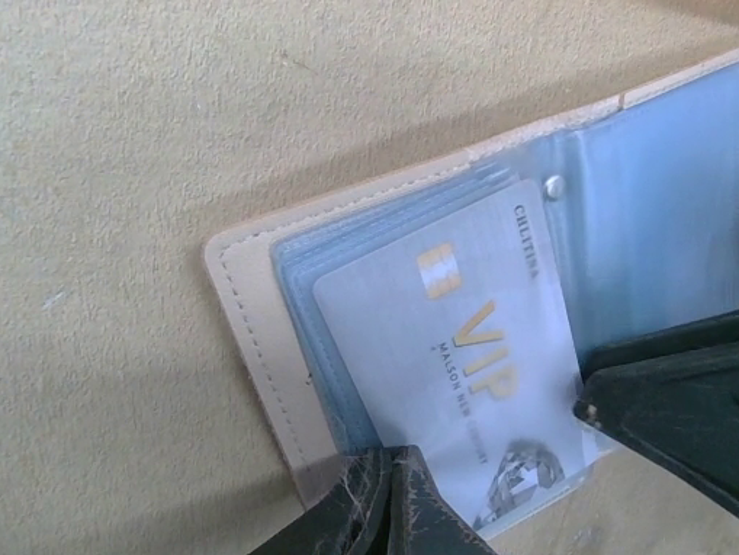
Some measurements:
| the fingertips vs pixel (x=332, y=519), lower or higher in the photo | higher |
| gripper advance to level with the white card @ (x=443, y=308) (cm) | 2.4 |
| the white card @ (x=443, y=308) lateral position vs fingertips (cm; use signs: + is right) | 1.2 |
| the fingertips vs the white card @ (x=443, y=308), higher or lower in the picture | lower |
